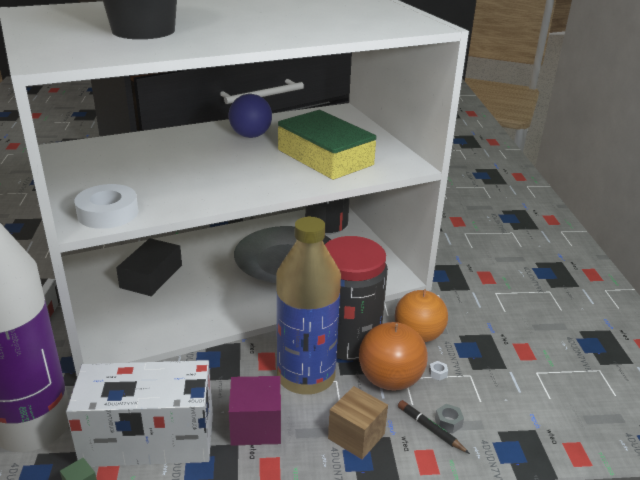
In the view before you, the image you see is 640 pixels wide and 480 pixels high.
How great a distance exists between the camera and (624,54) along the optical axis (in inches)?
68.54

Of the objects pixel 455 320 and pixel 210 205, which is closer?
pixel 210 205

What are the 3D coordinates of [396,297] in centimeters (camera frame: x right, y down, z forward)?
(10.2, 7.6, 89.0)

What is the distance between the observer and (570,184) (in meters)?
2.06

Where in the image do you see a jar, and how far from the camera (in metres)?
(358, 290), 0.726 metres

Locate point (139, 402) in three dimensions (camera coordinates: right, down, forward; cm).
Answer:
(-16.6, 14.9, 61.6)

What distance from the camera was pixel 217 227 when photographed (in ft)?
3.33

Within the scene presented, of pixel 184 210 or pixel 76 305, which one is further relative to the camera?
pixel 76 305

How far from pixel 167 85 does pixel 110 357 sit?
44.0cm

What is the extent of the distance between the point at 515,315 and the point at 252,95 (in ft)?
1.45

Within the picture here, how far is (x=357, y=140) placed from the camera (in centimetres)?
78.9

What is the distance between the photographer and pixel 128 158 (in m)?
0.82

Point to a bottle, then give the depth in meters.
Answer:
(307,312), 0.677 meters

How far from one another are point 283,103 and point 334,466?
2.204ft

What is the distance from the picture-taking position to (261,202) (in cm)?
73.7

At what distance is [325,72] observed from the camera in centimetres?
116.6

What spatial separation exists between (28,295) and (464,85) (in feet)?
4.21

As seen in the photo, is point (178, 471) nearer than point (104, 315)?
Yes

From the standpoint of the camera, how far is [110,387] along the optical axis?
0.63 meters
